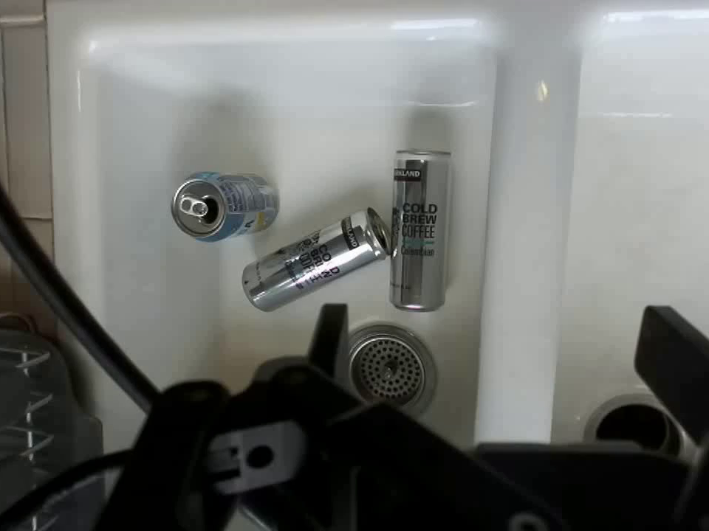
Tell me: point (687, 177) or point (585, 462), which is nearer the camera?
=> Point (585, 462), I think.
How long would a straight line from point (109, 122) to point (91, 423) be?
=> Approximately 0.223 m.
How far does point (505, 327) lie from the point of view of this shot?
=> 0.353 m from the camera.
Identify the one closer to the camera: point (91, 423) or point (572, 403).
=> Point (91, 423) is closest.
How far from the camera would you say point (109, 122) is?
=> Estimated at 0.419 m.
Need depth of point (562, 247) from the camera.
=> Its depth is about 0.346 m.
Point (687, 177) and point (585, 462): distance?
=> About 0.550 m.
